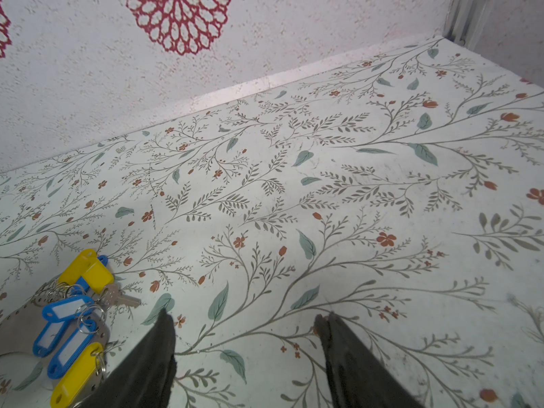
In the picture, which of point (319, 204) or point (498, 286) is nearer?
point (498, 286)

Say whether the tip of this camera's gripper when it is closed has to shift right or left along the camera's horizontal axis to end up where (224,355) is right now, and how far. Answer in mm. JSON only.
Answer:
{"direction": "left", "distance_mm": 28}

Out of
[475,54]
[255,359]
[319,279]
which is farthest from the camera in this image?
[475,54]

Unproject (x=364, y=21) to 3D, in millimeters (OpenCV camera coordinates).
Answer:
(163, -304, 415)

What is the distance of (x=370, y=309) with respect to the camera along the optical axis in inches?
7.21

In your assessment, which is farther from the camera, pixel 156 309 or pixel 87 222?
pixel 87 222

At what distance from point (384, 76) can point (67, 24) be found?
0.528 m

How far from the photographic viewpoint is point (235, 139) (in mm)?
352

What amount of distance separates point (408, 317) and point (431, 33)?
49.8 centimetres

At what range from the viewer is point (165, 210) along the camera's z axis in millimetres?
290

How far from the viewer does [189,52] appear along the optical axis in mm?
407

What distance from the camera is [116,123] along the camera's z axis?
47.5 centimetres

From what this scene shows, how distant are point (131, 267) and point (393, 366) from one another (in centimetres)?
25.7

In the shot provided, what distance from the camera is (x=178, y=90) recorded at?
0.450 metres

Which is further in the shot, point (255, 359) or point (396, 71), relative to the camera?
point (396, 71)

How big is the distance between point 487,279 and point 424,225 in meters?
0.052

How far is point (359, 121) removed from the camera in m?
0.316

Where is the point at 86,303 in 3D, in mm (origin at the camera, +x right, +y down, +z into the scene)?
(-187, 93, 215)

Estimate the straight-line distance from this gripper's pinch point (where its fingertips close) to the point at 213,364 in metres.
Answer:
0.115

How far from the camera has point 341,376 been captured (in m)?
0.084

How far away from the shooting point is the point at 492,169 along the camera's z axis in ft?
0.771

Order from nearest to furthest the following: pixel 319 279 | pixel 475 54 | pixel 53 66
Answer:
pixel 319 279 < pixel 475 54 < pixel 53 66

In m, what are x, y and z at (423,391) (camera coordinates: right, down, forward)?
(0.092, 0.108, 0.152)

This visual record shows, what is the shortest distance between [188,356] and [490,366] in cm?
20.5

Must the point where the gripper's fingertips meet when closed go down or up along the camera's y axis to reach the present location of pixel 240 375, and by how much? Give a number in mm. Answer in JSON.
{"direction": "down", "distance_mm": 71}

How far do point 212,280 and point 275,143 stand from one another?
19.6 centimetres

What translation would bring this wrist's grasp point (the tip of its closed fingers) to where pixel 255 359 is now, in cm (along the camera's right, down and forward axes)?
(-0.3, 6.3, 8.1)
